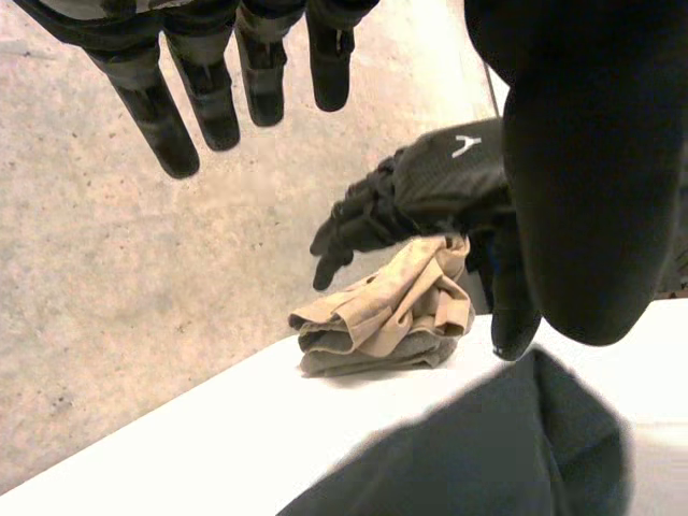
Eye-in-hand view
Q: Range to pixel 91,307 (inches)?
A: Approx. 24 inches.
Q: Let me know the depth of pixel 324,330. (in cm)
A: Approx. 58 centimeters.
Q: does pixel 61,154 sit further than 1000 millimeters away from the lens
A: Nope.
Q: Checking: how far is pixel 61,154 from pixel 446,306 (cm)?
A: Approx. 59 centimeters.
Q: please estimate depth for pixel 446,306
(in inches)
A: Approx. 19 inches.
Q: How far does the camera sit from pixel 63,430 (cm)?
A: Approx. 57 centimeters.
